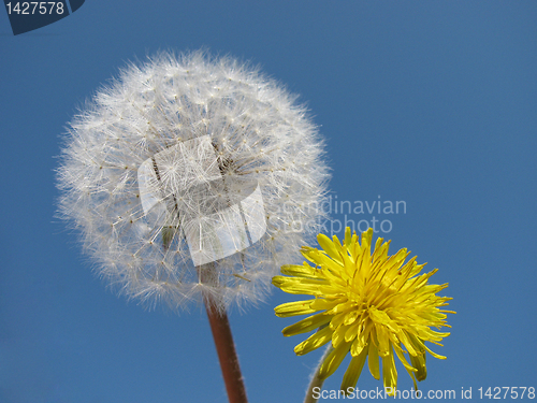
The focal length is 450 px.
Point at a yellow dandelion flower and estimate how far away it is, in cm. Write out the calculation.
Pixel: (363, 307)
Edge pixels: (284, 267), (445, 357)
Size in pixels = sqrt((445 - 284)^2 + (357 - 267)^2) = 184 px
Real size ≈ 3.7 cm
Depth = focal length * real size / size in pixels = 450 * 3.7 / 184 = 9.0 cm
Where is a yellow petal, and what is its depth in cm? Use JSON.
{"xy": [307, 325], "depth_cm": 8.9}
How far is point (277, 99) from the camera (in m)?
0.135
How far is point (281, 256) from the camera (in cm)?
11.9
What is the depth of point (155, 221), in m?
0.113
